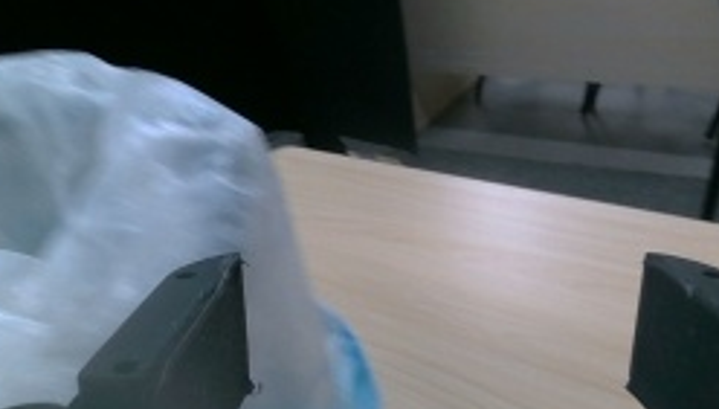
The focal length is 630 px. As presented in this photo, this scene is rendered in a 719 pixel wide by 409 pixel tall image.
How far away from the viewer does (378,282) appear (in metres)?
0.529

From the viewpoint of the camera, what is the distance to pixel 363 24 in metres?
1.589

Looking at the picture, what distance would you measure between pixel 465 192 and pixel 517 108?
160.8 centimetres

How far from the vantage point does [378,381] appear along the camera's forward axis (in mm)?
438

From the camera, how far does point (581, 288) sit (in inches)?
18.37

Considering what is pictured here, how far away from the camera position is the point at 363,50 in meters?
1.628

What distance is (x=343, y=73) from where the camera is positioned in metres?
1.672

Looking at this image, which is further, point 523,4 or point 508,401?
point 523,4

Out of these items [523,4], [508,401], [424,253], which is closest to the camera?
[508,401]

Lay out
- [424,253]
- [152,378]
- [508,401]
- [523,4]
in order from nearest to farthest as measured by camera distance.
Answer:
[152,378], [508,401], [424,253], [523,4]

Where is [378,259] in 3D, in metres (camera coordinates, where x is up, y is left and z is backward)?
(-0.049, -0.017, -0.554)

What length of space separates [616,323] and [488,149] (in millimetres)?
1548

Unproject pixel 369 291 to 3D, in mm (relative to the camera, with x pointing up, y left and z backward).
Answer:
(-73, -9, -521)

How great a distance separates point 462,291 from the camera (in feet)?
1.625

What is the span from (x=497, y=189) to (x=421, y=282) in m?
0.142

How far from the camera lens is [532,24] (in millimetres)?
1728

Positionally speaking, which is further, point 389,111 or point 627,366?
point 389,111

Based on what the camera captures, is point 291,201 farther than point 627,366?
Yes

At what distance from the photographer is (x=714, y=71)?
146.6 centimetres

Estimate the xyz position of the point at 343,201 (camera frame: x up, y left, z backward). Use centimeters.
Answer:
(0.2, 1.6, -64.5)

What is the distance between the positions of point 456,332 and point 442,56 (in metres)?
1.644

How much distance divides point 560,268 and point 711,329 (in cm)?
42.5

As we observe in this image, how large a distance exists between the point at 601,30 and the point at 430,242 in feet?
4.180
